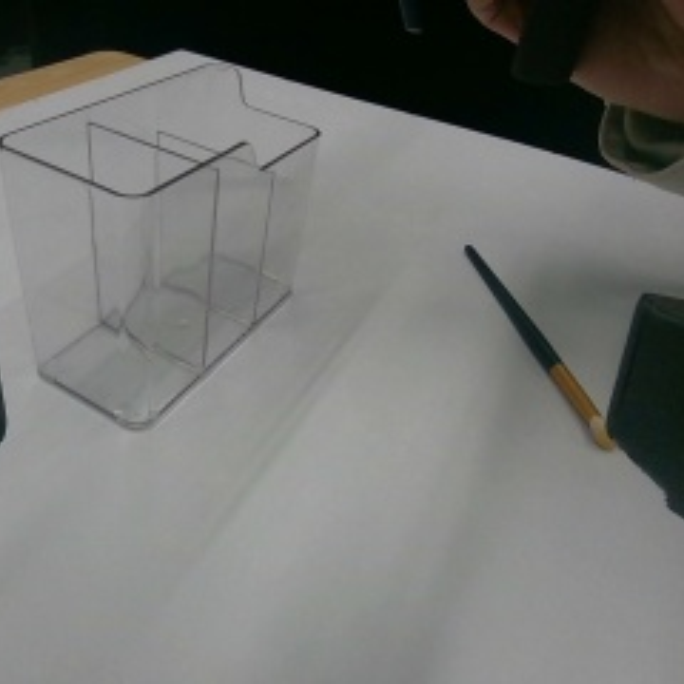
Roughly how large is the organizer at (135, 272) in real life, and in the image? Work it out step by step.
Actual size ≈ 12.2 cm
Opposite edges: (147, 85), (200, 377)
Size in pixels = √((200 − 147)² + (377 − 85)²) = 297 px
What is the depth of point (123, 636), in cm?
18.1
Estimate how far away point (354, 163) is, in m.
0.474
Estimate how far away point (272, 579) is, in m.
0.200
